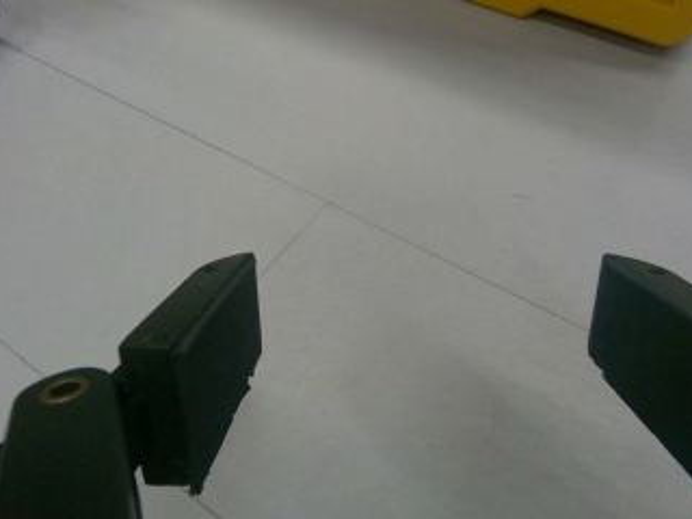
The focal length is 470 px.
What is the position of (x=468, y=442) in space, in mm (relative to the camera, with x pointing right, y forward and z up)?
(32, 120, -48)

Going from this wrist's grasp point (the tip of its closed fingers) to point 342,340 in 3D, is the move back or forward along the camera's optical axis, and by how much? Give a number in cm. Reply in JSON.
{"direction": "forward", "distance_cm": 2.7}

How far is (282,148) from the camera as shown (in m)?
0.185

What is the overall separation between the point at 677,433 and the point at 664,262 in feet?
0.322

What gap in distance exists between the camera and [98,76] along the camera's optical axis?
8.42 inches

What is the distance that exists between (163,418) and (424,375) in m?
0.079

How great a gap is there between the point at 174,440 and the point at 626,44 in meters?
0.256

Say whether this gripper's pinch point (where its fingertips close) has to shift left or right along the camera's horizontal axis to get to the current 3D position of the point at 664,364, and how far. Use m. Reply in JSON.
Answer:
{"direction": "right", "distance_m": 0.034}

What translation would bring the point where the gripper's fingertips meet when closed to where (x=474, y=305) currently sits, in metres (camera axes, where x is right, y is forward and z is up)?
(0.022, 0.031, -0.008)

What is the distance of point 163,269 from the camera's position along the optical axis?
15.5 centimetres

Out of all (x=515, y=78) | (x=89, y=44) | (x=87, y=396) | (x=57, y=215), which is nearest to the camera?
(x=87, y=396)

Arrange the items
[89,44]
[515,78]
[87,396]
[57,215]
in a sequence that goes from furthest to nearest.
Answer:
[89,44], [515,78], [57,215], [87,396]

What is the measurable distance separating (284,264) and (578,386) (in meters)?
0.095

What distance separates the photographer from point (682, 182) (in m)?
0.167

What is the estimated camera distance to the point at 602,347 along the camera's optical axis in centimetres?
8.8

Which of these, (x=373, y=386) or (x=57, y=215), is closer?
(x=373, y=386)

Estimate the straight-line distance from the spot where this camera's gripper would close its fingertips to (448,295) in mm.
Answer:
37

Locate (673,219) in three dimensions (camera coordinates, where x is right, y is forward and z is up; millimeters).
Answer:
(117, 158, 14)

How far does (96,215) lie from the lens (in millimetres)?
169

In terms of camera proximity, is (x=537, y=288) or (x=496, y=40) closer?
(x=537, y=288)

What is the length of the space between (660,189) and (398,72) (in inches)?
4.66

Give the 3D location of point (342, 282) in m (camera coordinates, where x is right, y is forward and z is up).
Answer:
(-0.001, 0.149, -0.007)

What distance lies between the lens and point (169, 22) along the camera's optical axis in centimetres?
23.8

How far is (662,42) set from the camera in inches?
7.83

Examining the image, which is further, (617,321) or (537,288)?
(537,288)

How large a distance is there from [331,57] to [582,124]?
115 mm

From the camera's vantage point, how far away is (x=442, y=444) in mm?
120
